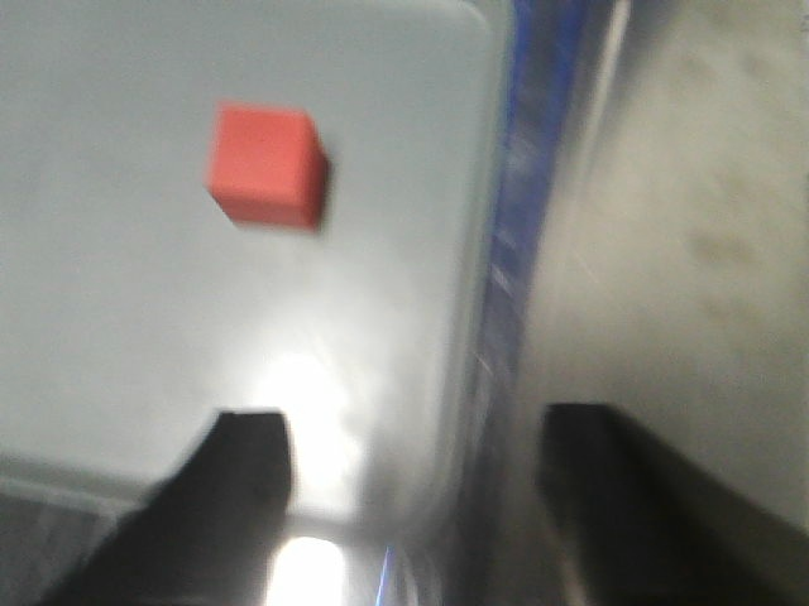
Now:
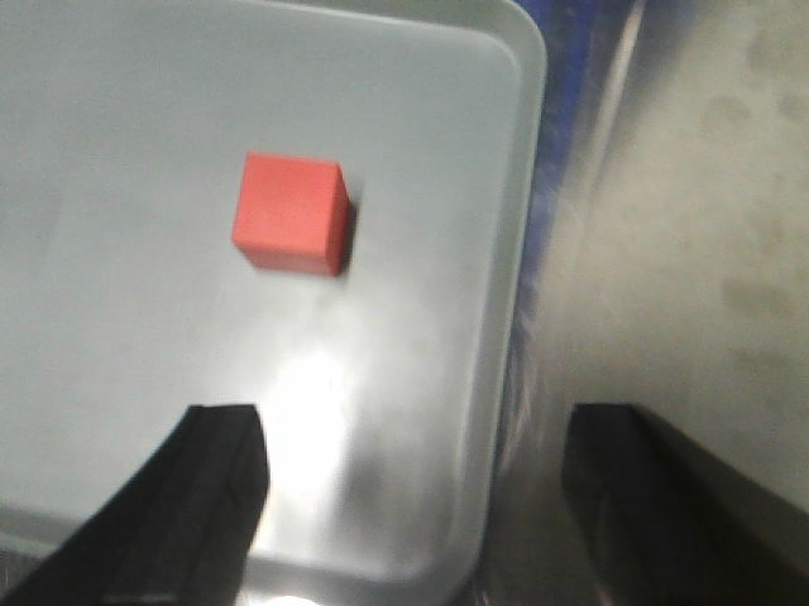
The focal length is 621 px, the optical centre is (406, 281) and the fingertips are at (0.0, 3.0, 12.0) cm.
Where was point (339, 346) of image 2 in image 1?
[317, 300]
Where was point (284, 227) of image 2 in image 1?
[258, 176]
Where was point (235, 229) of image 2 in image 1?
[210, 176]
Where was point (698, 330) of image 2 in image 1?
[666, 282]
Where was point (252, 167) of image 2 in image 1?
[225, 115]
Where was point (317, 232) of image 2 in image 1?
[290, 181]
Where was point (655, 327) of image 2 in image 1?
[625, 282]
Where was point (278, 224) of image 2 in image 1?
[252, 172]
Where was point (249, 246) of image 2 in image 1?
[224, 194]
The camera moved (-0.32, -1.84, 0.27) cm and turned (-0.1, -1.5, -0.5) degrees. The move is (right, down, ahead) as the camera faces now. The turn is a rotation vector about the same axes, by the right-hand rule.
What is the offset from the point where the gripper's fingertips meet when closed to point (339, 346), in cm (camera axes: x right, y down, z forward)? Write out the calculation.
In image 1: (317, 300)
Lens distortion: small
With the camera's turn undone = (317, 300) rotated by (0.1, 1.5, 0.5) degrees = (333, 298)
Disparity in y = 298 - 346 = -48 px
Pixels from centre = 298 - 281 = 17 px
Depth = (focal length * move down - pixels from centre * move ahead) / disparity = (621 * (-1.84) - 17 * 0.27) / (-48) = (-1142.64 - 4.59) / (-48) = -1147.23 / (-48) = 23.9 cm
Right of the camera = (x - centre x) * depth / focal length = (339 - 406) * 23.9 / 621 = -2.6 cm
Down from the camera = (y - centre y) * depth / focal length = (346 - 281) * 23.9 / 621 = 2.5 cm
From the fingertips = (right, down, depth) - fingertips = (-2.6, 2.5, 23.9) - (0.0, 3.0, 12.0) = (-2.6, -0.5, 11.9) cm
Would closing now pinch that exact spot? no
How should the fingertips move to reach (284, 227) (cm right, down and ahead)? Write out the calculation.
In image 1: (258, 176)
Lens distortion: small
With the camera's turn undone = (258, 176) rotated by (0.1, 1.5, 0.5) degrees = (276, 174)
Disparity in y = 174 - 227 = -53 px
Pixels from centre = 174 - 281 = -107 px
Depth = (focal length * move down - pixels from centre * move ahead) / disparity = (621 * (-1.84) - (-107) * 0.27) / (-53) = (-1142.64 - (-28.89)) / (-53) = -1113.75 / (-53) = 21.0 cm
Right of the camera = (x - centre x) * depth / focal length = (284 - 406) * 21.0 / 621 = -4.1 cm
Down from the camera = (y - centre y) * depth / focal length = (227 - 281) * 21.0 / 621 = -1.8 cm
From the fingertips = (right, down, depth) - fingertips = (-4.1, -1.8, 21.0) - (0.0, 3.0, 12.0) = (-4.1, -4.8, 9.0) cm
Would closing now pinch that exact spot? no
